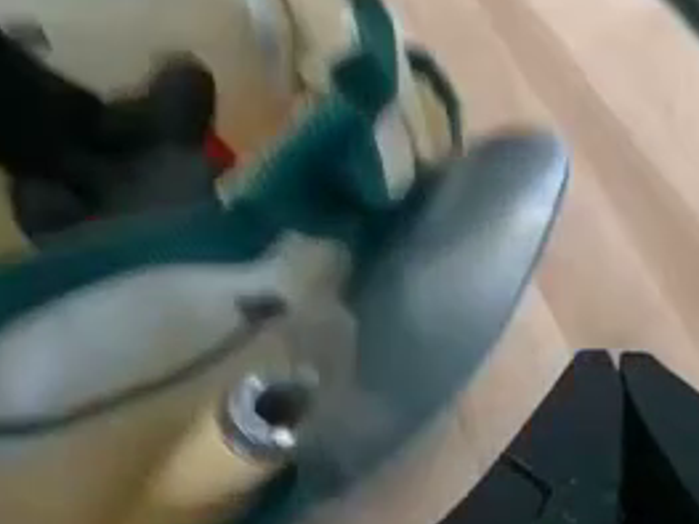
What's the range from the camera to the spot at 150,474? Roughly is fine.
Looks like 7 in.
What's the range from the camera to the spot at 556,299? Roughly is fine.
Looks like 12 in.
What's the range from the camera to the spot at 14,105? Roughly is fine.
Looks like 9 in.
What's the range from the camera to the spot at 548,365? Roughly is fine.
Looks like 12 in.
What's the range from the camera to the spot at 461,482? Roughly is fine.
Looks like 11 in.
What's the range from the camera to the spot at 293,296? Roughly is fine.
Looks like 7 in.
